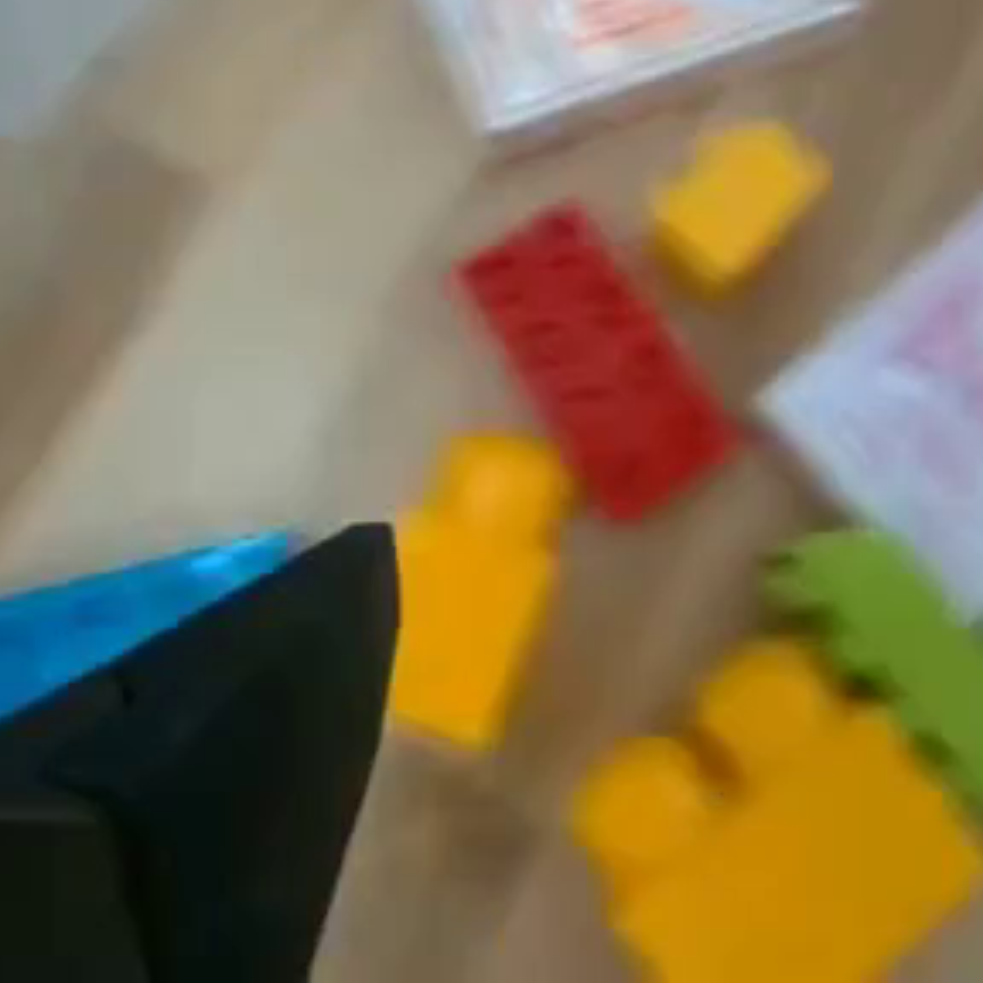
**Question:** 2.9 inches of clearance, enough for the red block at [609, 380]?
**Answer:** Yep

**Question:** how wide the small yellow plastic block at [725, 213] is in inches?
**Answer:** 0.9 inches, roughly.

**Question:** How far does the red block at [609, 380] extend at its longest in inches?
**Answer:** My estimate is 2.5 inches.

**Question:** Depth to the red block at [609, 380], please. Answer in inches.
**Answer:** Close to 9.0 inches.

